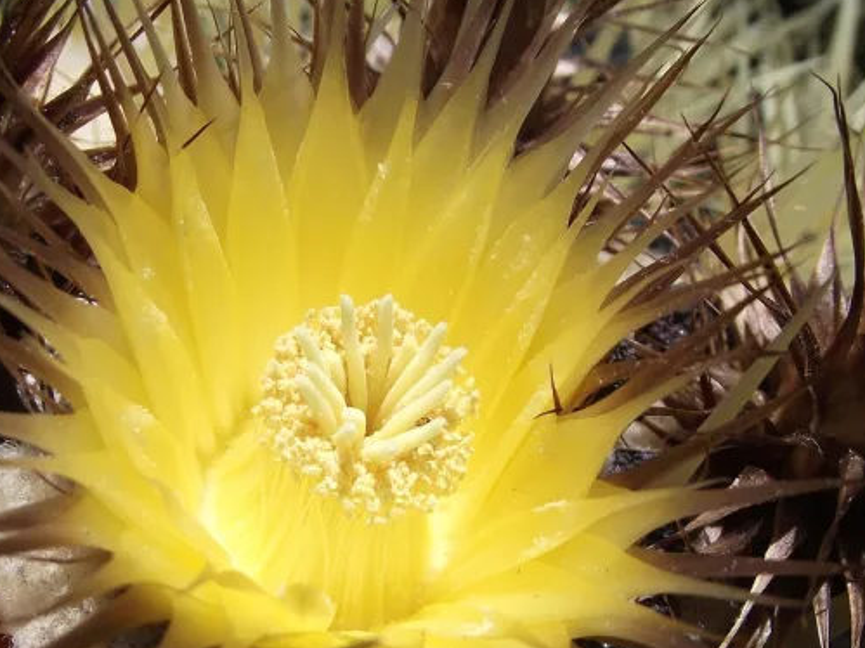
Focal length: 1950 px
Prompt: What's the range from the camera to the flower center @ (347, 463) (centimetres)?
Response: The estimated depth of the flower center @ (347, 463) from the camera is 14.3 centimeters.

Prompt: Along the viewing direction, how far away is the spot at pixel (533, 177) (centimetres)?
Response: The estimated depth of the spot at pixel (533, 177) from the camera is 14.2 centimeters.

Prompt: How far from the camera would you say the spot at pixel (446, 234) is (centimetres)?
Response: The spot at pixel (446, 234) lies at roughly 14.6 centimeters from the camera.

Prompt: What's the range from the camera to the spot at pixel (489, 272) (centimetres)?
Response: Along the camera's viewing axis, the spot at pixel (489, 272) is 14.5 centimeters out.

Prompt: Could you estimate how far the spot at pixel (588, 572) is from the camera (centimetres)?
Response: Measured from the camera, the spot at pixel (588, 572) is 12.8 centimeters away.

